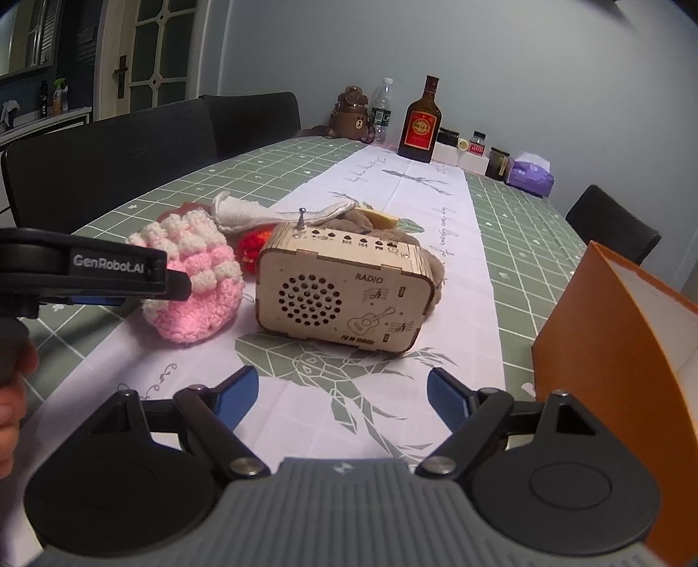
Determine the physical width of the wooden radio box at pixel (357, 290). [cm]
~7.7cm
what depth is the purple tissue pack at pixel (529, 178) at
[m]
~0.842m
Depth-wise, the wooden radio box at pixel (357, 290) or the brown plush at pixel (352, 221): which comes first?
the wooden radio box
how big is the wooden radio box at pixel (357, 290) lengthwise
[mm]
~113mm
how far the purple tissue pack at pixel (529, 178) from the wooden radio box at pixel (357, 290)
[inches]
~36.1in
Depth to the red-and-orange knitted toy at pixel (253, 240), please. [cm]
~27.2cm
